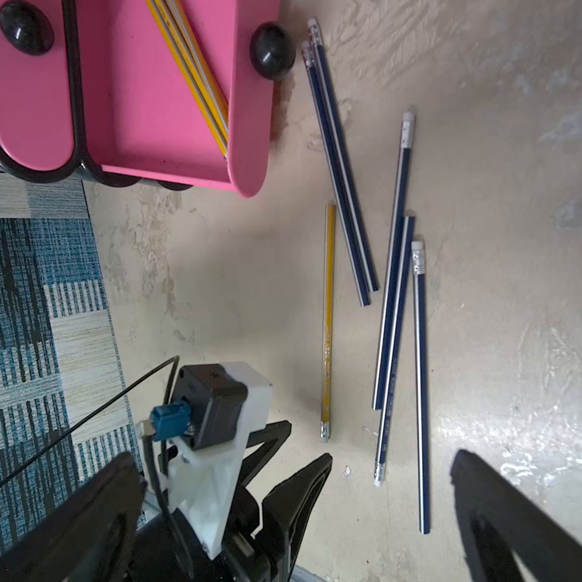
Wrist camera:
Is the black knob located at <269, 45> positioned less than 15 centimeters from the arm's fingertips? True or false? false
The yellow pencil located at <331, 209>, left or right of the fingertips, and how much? right: 2.6 centimeters
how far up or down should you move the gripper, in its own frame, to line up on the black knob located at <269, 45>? up: 12.4 centimeters
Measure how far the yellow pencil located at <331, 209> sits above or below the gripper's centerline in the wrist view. up: 2.5 centimeters
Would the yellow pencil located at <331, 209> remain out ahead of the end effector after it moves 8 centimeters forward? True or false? true
